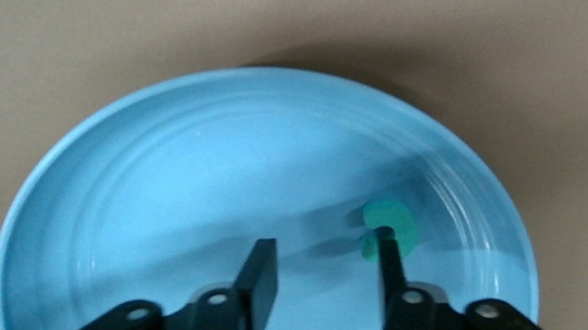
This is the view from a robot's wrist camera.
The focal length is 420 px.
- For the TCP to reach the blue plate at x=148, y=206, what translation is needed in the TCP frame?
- Left: 7.0 cm, up: 2.1 cm and forward: 0.3 cm
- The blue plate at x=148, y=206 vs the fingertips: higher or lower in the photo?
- Higher
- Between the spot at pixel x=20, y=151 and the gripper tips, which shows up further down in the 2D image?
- The gripper tips
